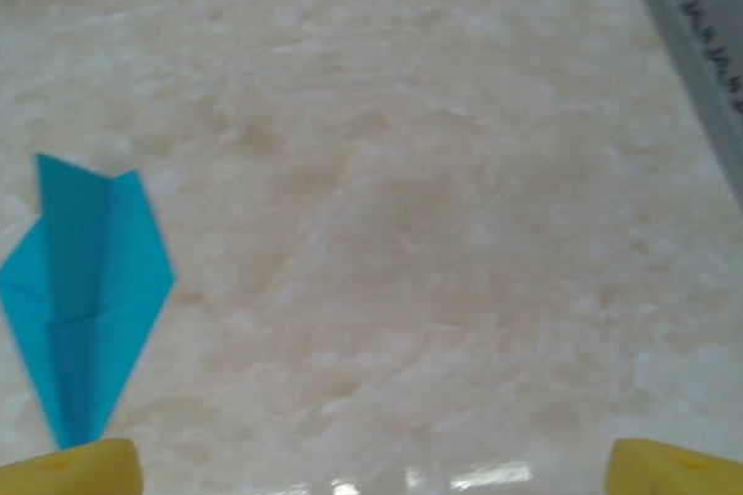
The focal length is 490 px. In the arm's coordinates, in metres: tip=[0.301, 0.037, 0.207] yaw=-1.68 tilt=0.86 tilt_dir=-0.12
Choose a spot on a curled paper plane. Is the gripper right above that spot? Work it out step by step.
Curled paper plane: pixel (83, 285)
Going straight down, the gripper lands at: (370, 482)
Offset right in the image ~ -0.188 m
Offset up in the image ~ 0.121 m
Image right, in the arm's axes = (cos(yaw), sin(yaw)) = (cos(-1.68), sin(-1.68)) = (-0.109, -0.994)
Image up, in the arm's axes = (-sin(yaw), cos(yaw)) = (0.994, -0.109)
Move = offset right * image right + offset up * image up = -0.188 * (-0.109, -0.994) + 0.121 * (0.994, -0.109) = (0.141, 0.174) m
New position = tip + move = (0.301, 0.037) + (0.141, 0.174) = (0.442, 0.211) m
Length of the move = sqrt(0.141**2 + 0.174**2) = 0.224 m
Lined up (within 0.02 m)? 0.224 >= 0.02, so no
